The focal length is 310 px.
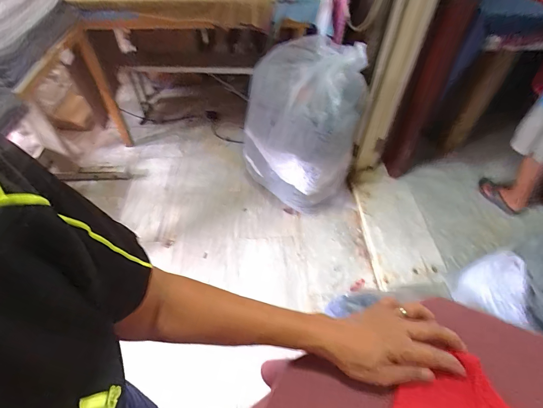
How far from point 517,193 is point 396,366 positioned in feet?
5.72

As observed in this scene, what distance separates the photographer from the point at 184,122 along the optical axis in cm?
195.1

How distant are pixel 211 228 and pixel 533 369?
4.282 ft

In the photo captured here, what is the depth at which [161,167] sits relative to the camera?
1.80 meters

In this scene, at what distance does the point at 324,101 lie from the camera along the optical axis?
1129 millimetres

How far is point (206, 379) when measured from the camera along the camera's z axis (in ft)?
3.44

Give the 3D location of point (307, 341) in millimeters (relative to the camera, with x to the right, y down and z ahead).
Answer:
(40, 155, 346)

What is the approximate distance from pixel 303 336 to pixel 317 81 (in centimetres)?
104.0

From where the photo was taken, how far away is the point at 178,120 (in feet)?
6.47

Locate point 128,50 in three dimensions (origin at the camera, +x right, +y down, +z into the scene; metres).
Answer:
(-0.987, -1.063, 2.123)

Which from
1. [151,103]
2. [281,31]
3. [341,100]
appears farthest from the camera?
[151,103]

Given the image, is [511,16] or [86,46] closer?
[511,16]

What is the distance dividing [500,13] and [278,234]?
3.781 ft

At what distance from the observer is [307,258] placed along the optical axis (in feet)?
4.58

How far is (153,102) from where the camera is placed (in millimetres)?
2103

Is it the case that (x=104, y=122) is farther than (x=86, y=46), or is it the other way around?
(x=104, y=122)

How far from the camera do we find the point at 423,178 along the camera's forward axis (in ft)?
5.46

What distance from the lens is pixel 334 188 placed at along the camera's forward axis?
141.2 centimetres

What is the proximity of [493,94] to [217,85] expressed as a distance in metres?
1.49

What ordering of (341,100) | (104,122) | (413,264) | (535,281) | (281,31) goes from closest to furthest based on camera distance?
(535,281)
(341,100)
(413,264)
(281,31)
(104,122)

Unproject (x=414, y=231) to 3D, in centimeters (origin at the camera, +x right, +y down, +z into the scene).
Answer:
(67.2, 12.8, 144.5)

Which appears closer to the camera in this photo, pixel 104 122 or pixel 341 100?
pixel 341 100

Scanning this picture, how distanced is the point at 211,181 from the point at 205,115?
0.56m
